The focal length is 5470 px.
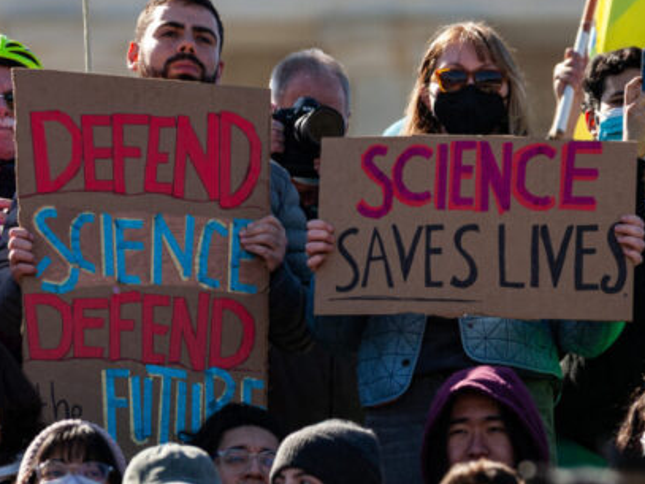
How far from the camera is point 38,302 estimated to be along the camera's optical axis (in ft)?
51.3

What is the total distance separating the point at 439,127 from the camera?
16.3 meters

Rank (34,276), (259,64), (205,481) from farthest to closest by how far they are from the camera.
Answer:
(259,64), (34,276), (205,481)

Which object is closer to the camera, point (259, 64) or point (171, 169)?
point (171, 169)

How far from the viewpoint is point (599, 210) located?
15334mm

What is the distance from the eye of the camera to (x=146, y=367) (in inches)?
617

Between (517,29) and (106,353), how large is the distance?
108 feet

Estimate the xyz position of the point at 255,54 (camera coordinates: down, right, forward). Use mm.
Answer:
(-1728, -615, 50518)

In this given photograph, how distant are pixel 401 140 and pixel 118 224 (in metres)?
0.91

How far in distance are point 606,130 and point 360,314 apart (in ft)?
4.34

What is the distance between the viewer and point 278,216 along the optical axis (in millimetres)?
16250

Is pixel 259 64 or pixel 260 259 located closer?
pixel 260 259

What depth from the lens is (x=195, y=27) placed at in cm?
1659

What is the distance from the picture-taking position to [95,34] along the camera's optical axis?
4746 cm

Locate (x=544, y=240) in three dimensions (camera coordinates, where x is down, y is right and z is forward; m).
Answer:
(0.00, 0.62, 15.32)

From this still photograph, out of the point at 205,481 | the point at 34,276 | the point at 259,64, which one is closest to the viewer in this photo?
the point at 205,481

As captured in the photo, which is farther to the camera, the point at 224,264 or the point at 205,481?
the point at 224,264

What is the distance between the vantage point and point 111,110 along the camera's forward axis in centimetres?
1591

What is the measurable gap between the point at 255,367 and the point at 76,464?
5.25ft

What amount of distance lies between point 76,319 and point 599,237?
154cm

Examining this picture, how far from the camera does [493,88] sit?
1617cm

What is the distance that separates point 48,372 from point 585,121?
2701mm

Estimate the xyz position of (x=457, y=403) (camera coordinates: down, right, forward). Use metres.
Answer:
(0.44, 0.36, 14.75)
